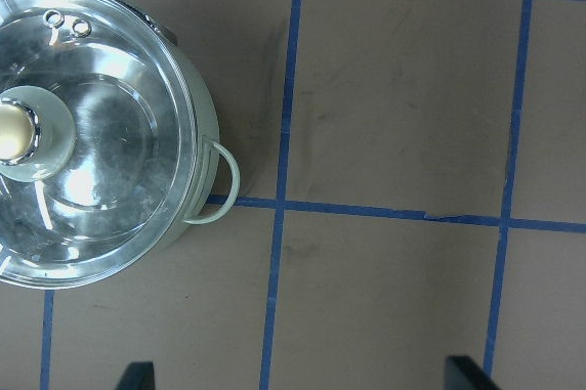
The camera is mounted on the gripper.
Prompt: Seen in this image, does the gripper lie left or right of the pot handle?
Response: right

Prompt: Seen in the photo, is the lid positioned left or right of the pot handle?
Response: left

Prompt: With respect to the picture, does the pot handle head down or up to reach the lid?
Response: up

